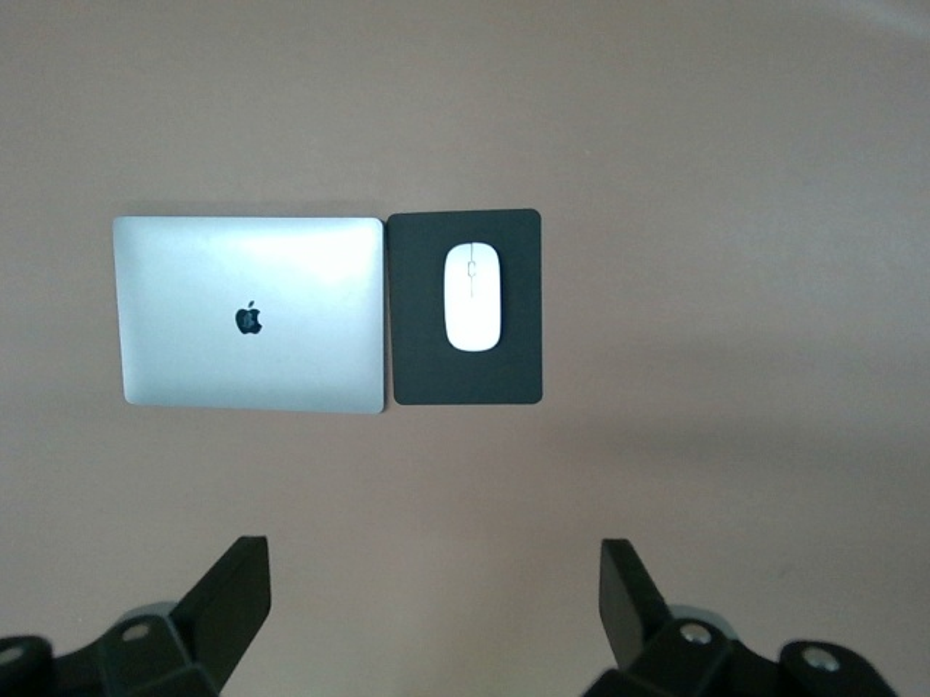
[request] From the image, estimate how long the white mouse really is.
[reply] 11.3 centimeters
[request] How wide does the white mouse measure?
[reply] 5.8 centimeters
